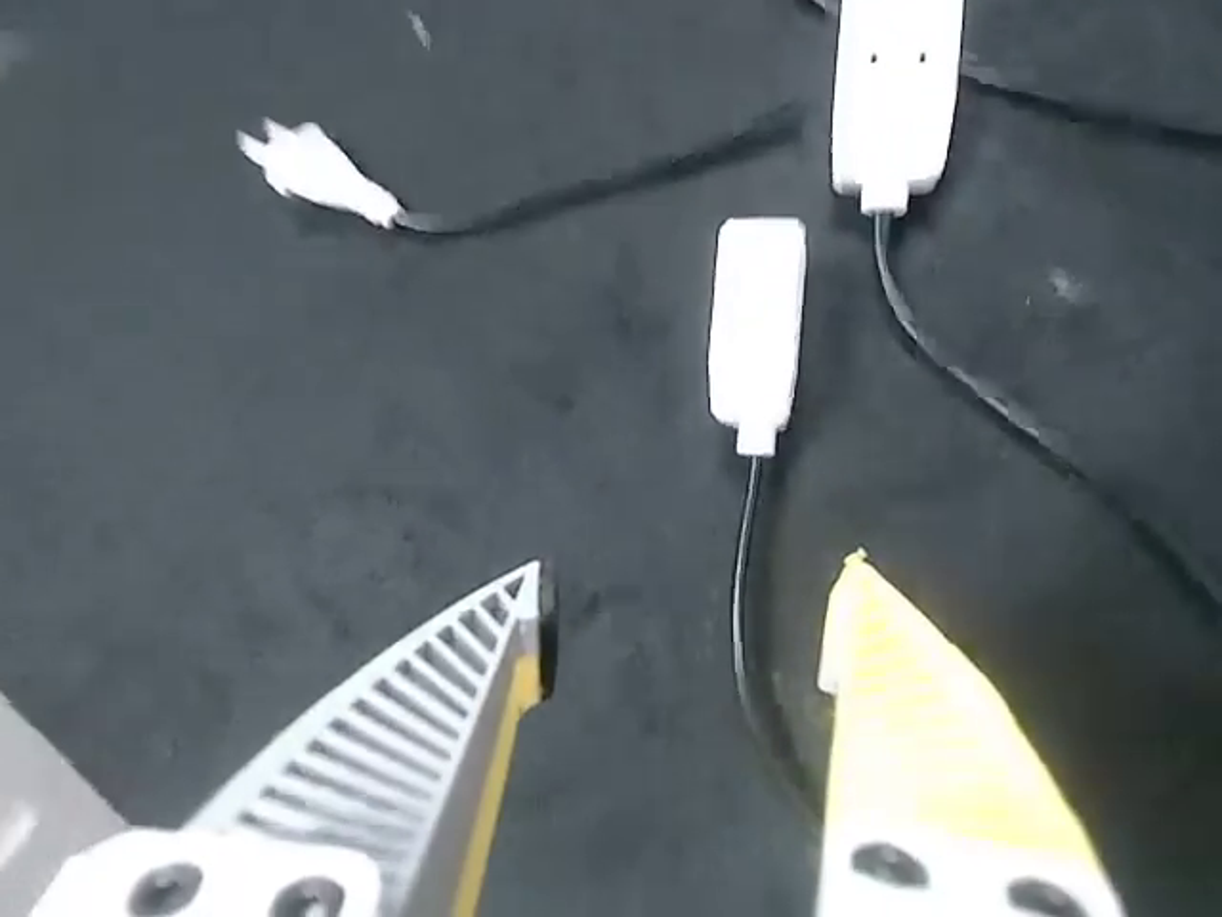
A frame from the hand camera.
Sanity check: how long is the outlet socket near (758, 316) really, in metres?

approximately 0.056 m

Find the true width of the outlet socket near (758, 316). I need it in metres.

approximately 0.021 m

